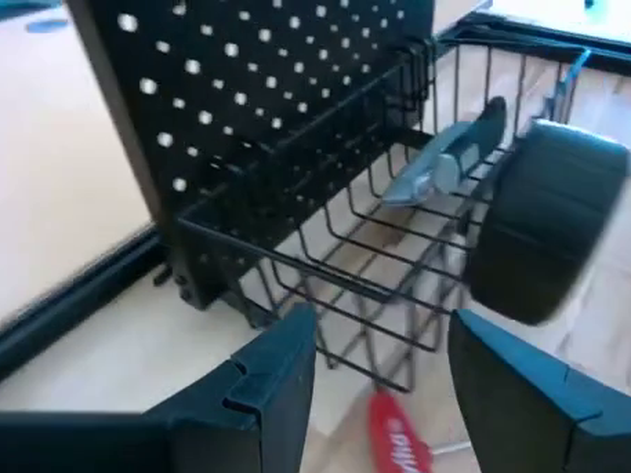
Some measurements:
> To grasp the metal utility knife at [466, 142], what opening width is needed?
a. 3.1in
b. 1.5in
b
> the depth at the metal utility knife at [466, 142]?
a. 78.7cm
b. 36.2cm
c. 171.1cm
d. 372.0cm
b
